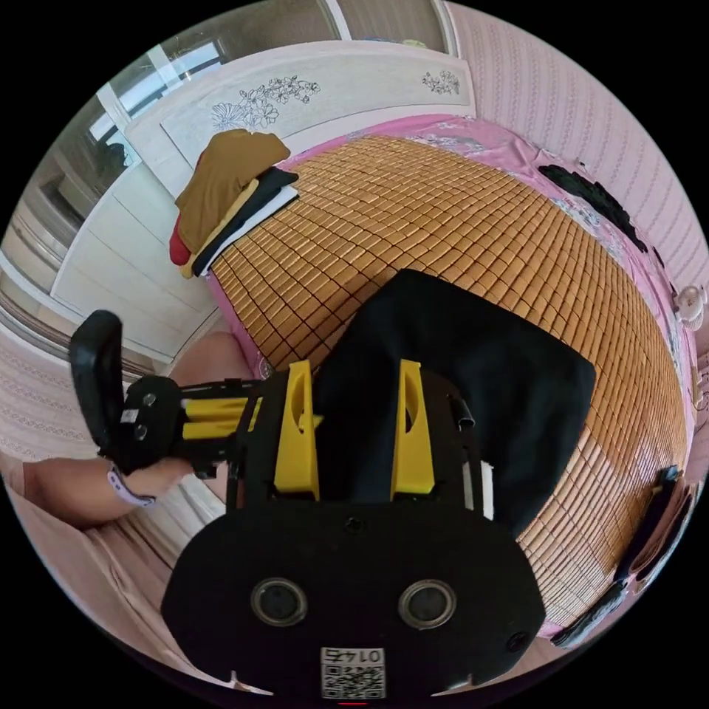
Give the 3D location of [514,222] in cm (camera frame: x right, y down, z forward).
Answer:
(36.1, -31.4, 32.3)

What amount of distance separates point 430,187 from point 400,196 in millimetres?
100

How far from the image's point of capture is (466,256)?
0.312 m

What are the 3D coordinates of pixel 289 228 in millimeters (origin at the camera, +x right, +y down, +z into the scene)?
(-152, -310, 413)

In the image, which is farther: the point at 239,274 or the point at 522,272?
the point at 239,274

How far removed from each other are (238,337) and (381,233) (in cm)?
34.0

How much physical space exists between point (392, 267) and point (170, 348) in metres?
1.445

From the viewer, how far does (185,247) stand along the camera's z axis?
14.29 inches

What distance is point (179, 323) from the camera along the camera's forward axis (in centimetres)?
97.7

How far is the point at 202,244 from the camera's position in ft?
1.233

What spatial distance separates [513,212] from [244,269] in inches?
25.78

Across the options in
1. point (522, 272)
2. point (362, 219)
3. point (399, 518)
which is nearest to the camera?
point (399, 518)

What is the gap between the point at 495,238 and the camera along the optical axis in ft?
1.027

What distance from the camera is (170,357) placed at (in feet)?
3.512

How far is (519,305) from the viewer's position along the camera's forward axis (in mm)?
273

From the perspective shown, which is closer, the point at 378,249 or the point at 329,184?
the point at 378,249

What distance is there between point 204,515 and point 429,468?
32.0cm

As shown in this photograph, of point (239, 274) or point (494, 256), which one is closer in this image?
point (494, 256)

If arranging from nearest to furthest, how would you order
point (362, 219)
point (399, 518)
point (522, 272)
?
point (399, 518), point (522, 272), point (362, 219)

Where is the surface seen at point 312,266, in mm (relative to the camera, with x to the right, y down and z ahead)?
(-80, -176, 357)

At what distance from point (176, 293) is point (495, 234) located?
4.513 ft

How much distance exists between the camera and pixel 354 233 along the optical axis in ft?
1.202

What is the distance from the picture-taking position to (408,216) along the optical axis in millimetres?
365
